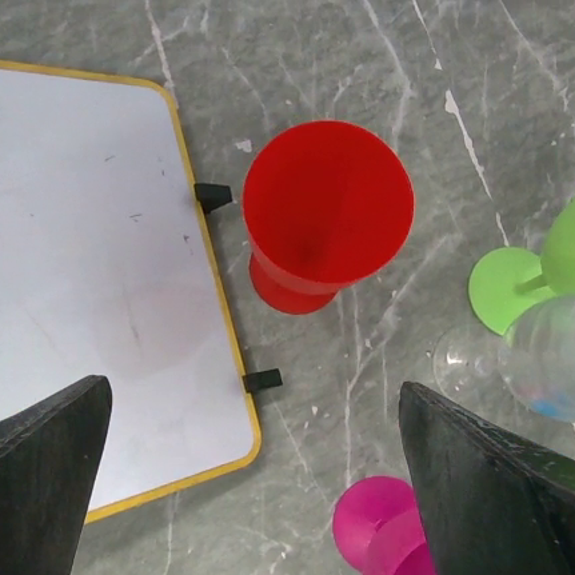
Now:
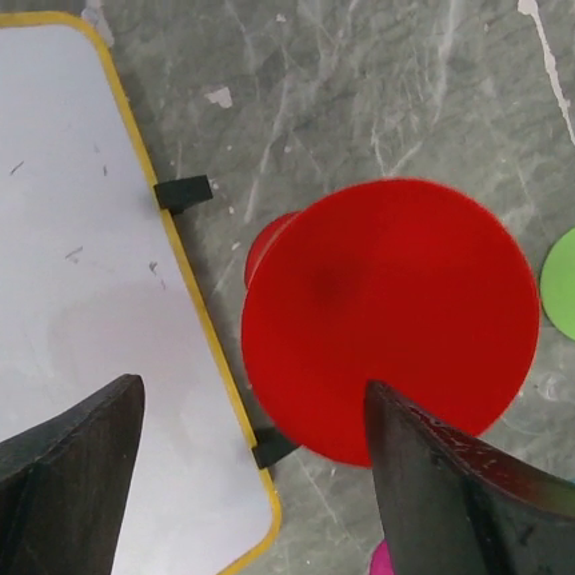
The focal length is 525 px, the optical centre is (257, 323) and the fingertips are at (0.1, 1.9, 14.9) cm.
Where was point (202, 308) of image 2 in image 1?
[217, 275]
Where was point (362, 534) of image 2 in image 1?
[327, 485]
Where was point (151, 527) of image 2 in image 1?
[152, 428]
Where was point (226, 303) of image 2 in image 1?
[235, 282]
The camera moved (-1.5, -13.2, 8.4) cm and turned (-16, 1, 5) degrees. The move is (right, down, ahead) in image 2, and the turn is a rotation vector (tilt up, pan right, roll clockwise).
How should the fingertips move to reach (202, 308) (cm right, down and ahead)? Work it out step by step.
Match in image 1: (217, 275)
Lens distortion: small
Without the rotation = (217, 275) rotated by (16, -1, -5) degrees = (194, 124)
Shift in y = 124 − 308 = -184 px
Pixels from centre = 124 − 323 = -199 px
Depth = (focal length × move down − pixels from centre × move ahead) ÷ shift = (525 × (-13.2) − (-199) × 8.4) ÷ (-184) = (-6930 − (-1671.6)) ÷ (-184) = -5258.4 ÷ (-184) = 28.6 cm
Right of the camera = (x − centre x) × depth ÷ focal length = (202 − 257) × 28.6 ÷ 525 = -3.0 cm
Down from the camera = (y − centre y) × depth ÷ focal length = (308 − 323) × 28.6 ÷ 525 = -0.8 cm
From the fingertips = (right, down, depth) − fingertips = (-3.0, -0.8, 28.6) − (0.1, 1.9, 14.9) = (-3.1, -2.7, 13.7) cm
Between the fingers? no
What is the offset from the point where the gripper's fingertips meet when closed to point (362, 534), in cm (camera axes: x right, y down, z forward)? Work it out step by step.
Match in image 1: (327, 485)
Lens distortion: small
Without the rotation = (327, 485) rotated by (16, -1, -5) degrees = (322, 328)
Shift in y = 328 − 534 = -206 px
Pixels from centre = 328 − 323 = 5 px
Depth = (focal length × move down − pixels from centre × move ahead) ÷ shift = (525 × (-13.2) − 5 × 8.4) ÷ (-206) = (-6930 − 42) ÷ (-206) = -6972 ÷ (-206) = 33.8 cm
Right of the camera = (x − centre x) × depth ÷ focal length = (362 − 257) × 33.8 ÷ 525 = 6.8 cm
Down from the camera = (y − centre y) × depth ÷ focal length = (534 − 323) × 33.8 ÷ 525 = 13.6 cm
From the fingertips = (right, down, depth) − fingertips = (6.8, 13.6, 33.8) − (0.1, 1.9, 14.9) = (6.7, 11.7, 18.9) cm
Between the fingers? no
